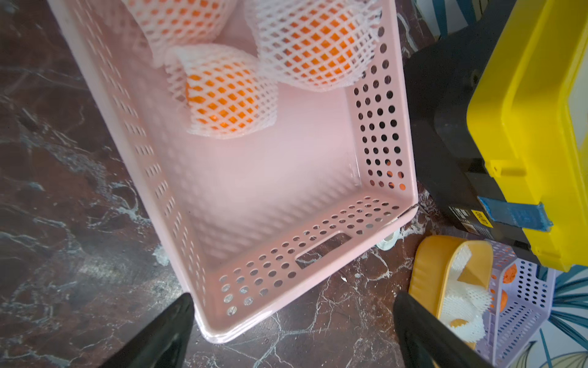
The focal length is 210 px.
Q: Could you tell me how far to the left or right the pink basket @ column 268, row 206 is from the fingers in centimeters? Count right as positive.
A: -3.0
Q: How far must you still advance to be level with the pink basket @ column 268, row 206 in centimeters?
A: 14.9
